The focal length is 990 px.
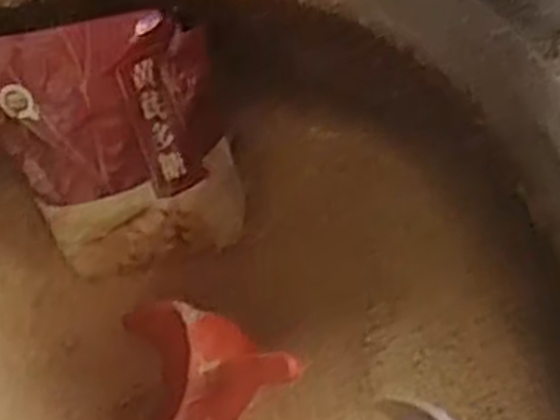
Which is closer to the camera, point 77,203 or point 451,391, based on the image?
point 451,391

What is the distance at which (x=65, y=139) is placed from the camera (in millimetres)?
893

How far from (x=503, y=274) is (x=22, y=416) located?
47.4 centimetres

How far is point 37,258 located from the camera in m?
0.997

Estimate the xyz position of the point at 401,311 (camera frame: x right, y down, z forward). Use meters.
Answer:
(0.100, 0.083, 0.817)

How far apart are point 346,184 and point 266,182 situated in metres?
0.100

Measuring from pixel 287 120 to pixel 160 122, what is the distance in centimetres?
17.2

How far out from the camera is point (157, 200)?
37.17 inches

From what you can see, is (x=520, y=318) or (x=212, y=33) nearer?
(x=520, y=318)

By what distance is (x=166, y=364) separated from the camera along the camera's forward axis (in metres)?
1.013

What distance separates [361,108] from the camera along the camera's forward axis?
981 millimetres

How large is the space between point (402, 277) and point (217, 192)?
0.818 feet

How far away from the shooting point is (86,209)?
95.5cm

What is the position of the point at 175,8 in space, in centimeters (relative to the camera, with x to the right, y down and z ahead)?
(-9.3, -17.8, 87.3)

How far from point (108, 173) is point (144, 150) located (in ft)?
0.134

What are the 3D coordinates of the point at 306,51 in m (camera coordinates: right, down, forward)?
(0.027, -0.162, 1.004)

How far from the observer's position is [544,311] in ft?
2.511

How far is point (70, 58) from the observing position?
2.839 ft

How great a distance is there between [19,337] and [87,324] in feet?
0.222

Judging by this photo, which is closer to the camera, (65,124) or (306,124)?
(65,124)

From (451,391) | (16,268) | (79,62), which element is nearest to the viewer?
(451,391)

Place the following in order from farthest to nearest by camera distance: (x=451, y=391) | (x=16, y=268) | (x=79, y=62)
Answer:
(x=16, y=268) → (x=79, y=62) → (x=451, y=391)

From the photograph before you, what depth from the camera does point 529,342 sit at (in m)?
0.772
